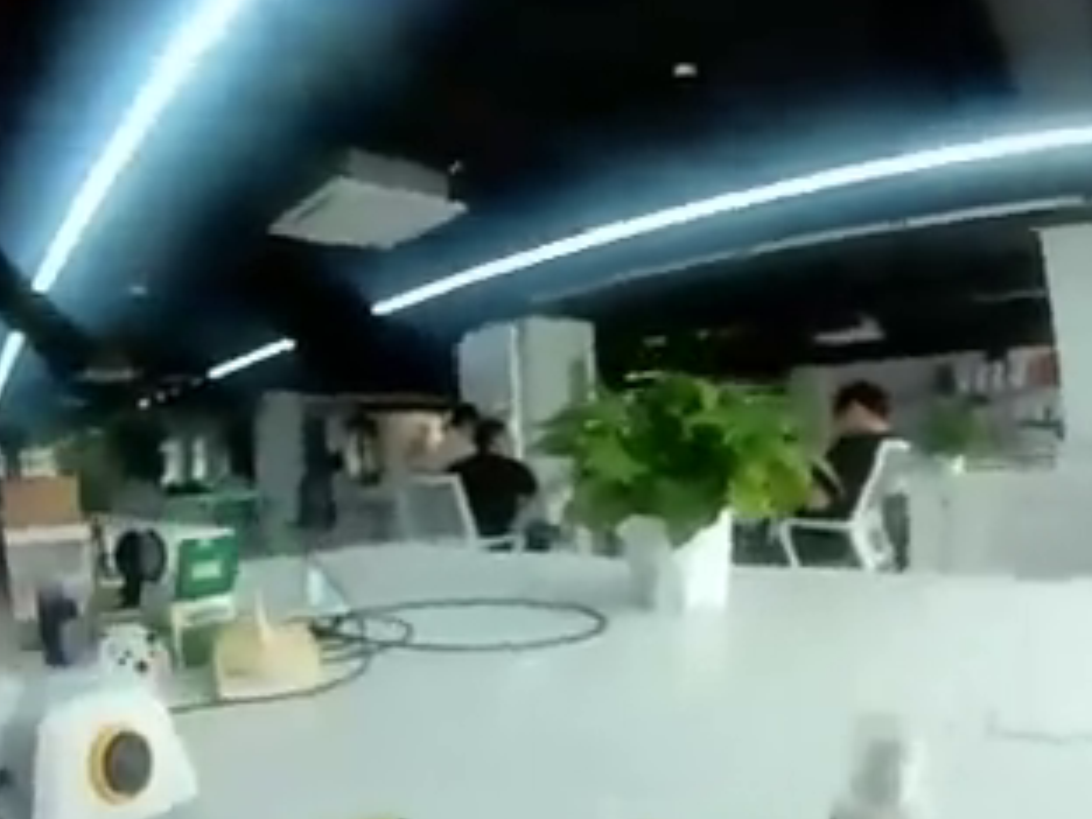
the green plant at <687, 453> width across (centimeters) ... 19.9
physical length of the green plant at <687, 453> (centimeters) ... 28.7
